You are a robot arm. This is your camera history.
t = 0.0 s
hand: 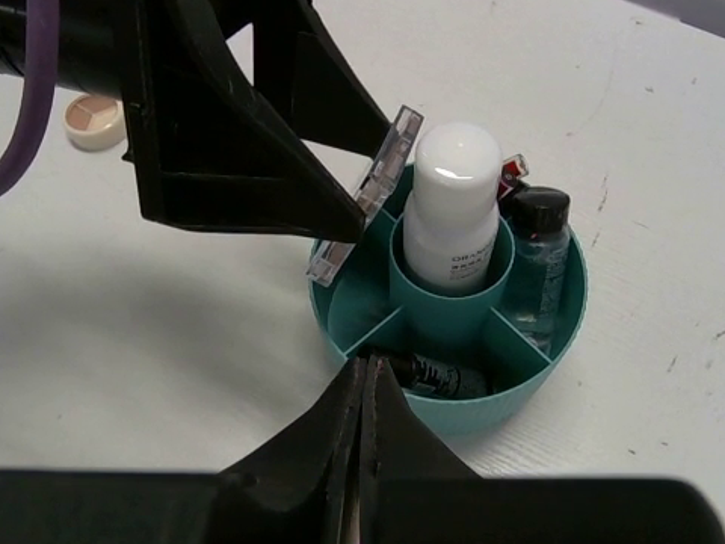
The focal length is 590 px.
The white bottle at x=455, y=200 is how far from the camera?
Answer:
Roughly 23.7 centimeters from the viewpoint.
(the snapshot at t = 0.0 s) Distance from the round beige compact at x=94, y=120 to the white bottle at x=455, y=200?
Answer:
They're about 36.5 centimeters apart.
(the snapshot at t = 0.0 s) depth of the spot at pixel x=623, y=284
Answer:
Estimated at 41.0 centimeters.
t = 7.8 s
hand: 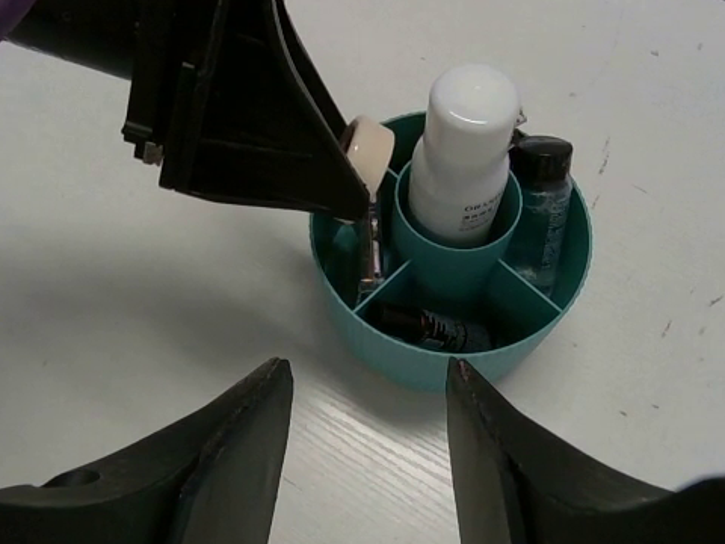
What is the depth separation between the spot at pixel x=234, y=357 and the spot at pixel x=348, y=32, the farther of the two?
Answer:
Something like 12.3 centimeters.
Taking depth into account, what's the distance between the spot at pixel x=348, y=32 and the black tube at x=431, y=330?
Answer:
I'd say 30.4 centimeters.
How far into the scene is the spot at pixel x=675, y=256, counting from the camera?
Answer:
About 40.7 centimeters.
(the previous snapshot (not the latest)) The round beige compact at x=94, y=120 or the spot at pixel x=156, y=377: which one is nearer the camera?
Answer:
That's the spot at pixel x=156, y=377.
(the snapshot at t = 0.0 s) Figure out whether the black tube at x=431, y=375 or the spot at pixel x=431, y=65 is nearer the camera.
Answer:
That's the black tube at x=431, y=375.
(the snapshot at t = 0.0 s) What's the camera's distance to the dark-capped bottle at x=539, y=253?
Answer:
About 31.2 centimeters from the camera.
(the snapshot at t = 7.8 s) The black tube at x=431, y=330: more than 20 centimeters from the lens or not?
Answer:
Yes.
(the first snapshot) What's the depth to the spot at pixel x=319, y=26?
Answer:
That's 28.2 centimeters.
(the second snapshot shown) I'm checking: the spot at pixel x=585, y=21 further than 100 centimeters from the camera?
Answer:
No.
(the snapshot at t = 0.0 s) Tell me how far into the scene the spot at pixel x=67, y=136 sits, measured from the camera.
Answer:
The spot at pixel x=67, y=136 sits about 49.8 centimeters away.
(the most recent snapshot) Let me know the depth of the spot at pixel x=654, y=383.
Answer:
Roughly 36.6 centimeters.
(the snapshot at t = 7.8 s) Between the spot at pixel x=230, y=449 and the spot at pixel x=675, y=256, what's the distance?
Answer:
I get 39.9 centimeters.
